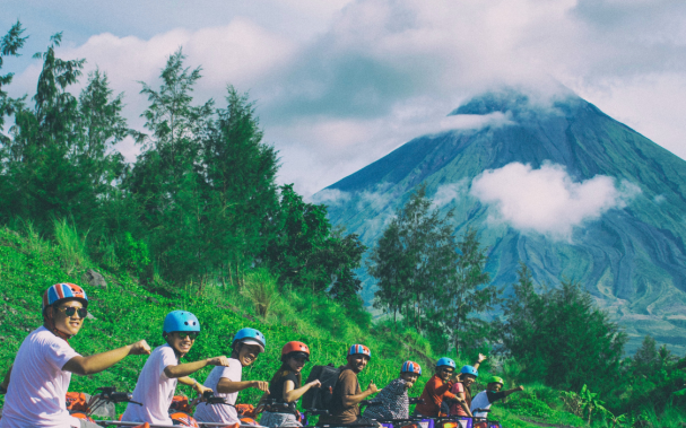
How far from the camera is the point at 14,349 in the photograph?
14.2 metres

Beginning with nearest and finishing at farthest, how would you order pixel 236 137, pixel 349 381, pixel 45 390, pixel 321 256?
pixel 45 390 < pixel 349 381 < pixel 236 137 < pixel 321 256

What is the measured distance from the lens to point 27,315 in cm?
1643

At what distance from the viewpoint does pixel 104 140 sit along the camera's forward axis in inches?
1555

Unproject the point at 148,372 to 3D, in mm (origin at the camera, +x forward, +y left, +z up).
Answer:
(7160, 1668, -1359)

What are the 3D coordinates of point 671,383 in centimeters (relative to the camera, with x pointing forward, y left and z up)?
(4156, -1610, -833)

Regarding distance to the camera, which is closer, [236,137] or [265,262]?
[236,137]

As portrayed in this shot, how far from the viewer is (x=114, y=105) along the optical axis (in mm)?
40337

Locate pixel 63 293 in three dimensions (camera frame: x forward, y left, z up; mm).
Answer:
(5585, 1866, -529)

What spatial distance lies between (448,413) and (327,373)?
4037mm

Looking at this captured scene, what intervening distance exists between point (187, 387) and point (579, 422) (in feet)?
91.4

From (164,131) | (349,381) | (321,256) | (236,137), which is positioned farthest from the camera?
(321,256)

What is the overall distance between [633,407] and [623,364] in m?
11.2

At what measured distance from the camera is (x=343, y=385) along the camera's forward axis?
36.0 ft

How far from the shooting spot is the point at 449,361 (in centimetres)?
1480

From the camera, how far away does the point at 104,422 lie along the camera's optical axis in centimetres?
745

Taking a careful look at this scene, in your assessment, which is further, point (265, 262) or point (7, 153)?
point (265, 262)

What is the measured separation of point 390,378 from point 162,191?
11.2 meters

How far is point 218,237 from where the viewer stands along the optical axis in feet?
83.3

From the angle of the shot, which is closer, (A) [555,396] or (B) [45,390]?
(B) [45,390]

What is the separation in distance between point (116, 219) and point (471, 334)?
34.3 metres

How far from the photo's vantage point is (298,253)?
45463 millimetres

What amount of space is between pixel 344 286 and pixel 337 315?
13.3 metres
